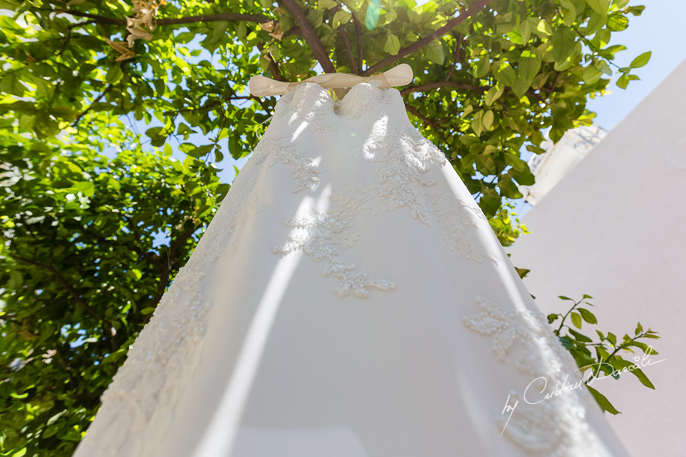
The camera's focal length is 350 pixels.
est. length of the satin padded hanger	390 mm
the satin padded hanger depth (from camera)	829 mm
